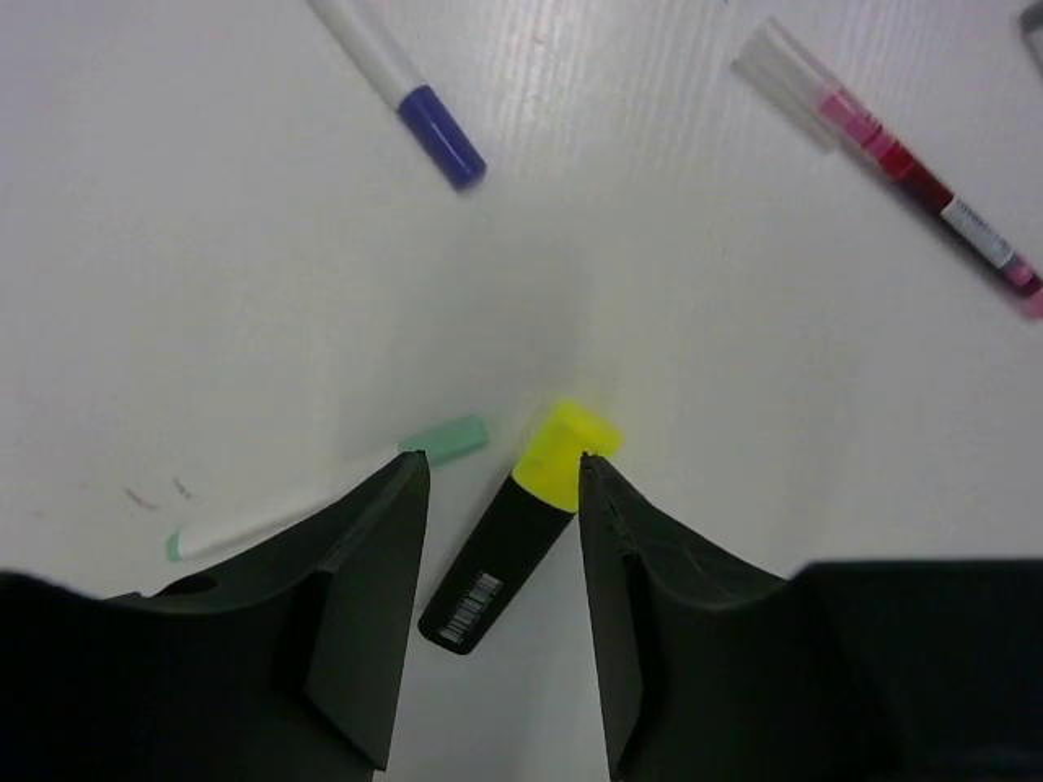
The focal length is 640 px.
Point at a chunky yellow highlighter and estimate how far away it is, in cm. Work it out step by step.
Location: (533, 505)
Opposite edges: (441, 645), (594, 414)
Size in pixels = sqrt((594 - 441)^2 + (645 - 414)^2) = 277 px
Actual size ≈ 10.4 cm
Distance from the camera = focal length * actual size / size in pixels = 640 * 10.4 / 277 = 24.0 cm
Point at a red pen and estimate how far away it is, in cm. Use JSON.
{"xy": [773, 61], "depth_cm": 19.7}
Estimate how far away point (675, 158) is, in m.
0.204
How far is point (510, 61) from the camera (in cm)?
19.5
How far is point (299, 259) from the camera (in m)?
0.209
